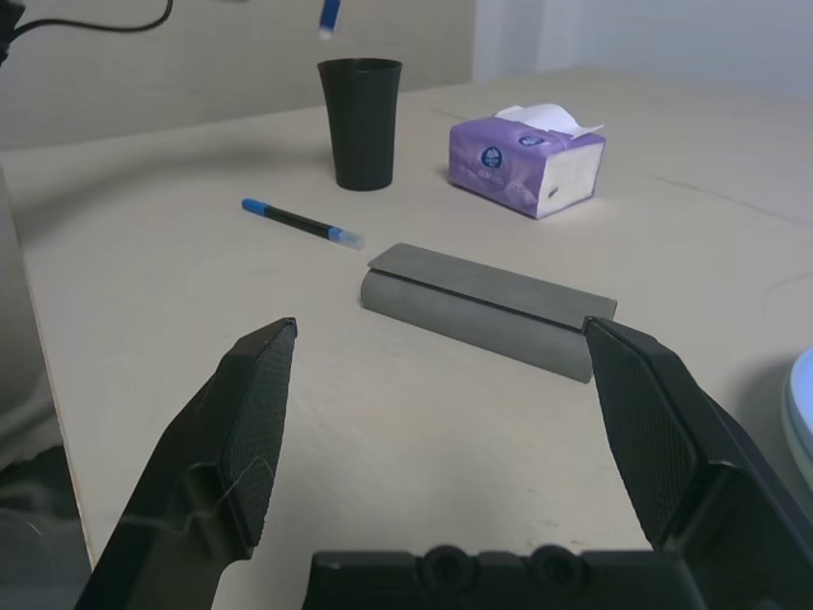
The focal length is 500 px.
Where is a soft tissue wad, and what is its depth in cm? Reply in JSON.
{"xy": [529, 159], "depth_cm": 45.2}
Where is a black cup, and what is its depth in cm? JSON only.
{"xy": [360, 88], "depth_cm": 46.1}
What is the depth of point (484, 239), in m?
0.441
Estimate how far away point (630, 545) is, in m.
0.211
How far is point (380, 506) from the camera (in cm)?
22.6
